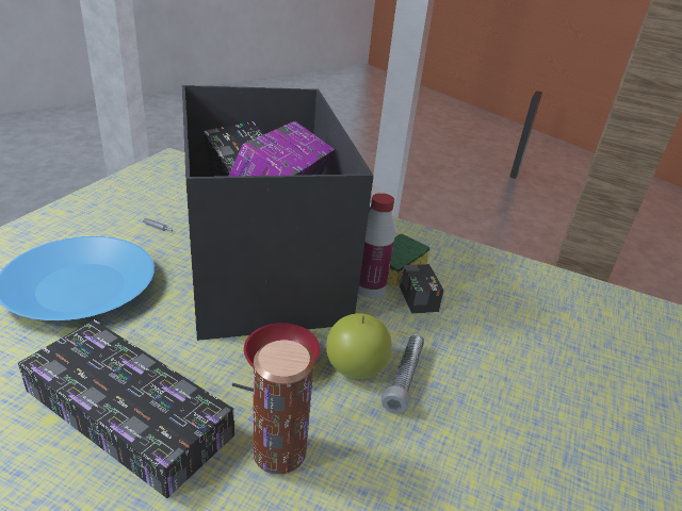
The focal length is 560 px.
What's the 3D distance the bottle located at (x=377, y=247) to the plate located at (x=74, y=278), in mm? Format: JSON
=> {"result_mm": 410}
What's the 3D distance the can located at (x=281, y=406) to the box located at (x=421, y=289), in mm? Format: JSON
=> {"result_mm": 323}
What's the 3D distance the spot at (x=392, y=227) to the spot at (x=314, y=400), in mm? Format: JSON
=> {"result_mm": 252}
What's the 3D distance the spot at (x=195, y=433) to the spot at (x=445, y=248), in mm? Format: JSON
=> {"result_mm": 535}
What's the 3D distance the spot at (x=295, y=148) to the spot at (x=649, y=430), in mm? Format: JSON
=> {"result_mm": 541}
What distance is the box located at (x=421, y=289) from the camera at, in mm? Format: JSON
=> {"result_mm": 756}
